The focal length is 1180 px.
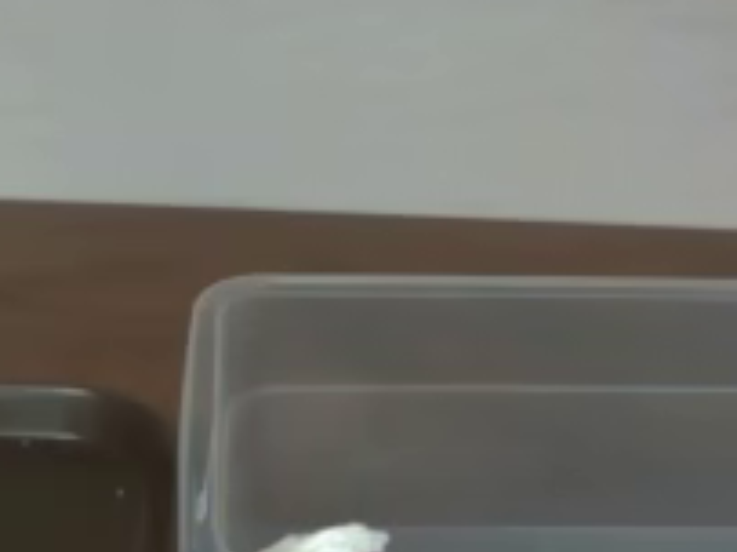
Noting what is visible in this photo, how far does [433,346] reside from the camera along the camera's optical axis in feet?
1.096

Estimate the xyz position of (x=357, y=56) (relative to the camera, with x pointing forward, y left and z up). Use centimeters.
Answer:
(59.9, 0.7, 10.9)

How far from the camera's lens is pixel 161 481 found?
1.317ft

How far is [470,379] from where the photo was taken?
1.115ft

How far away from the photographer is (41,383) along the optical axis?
1.505ft

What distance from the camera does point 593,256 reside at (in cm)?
61.0

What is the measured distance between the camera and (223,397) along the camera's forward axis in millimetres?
286

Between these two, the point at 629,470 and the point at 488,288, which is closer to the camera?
the point at 488,288

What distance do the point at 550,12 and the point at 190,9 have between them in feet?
0.578

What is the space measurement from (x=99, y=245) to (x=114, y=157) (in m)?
0.061

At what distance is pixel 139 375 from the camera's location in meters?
0.468

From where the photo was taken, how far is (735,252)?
0.629m

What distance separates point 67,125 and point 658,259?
1.016 ft

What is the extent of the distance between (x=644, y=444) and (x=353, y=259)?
0.248 metres

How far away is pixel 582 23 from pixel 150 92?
21.8 cm

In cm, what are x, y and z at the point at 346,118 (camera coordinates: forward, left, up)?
(61.2, 1.2, 8.0)

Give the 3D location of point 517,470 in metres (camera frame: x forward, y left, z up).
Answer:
(0.361, -0.045, -0.060)

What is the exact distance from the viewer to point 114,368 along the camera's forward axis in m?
0.472

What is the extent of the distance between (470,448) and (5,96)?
35.2 cm
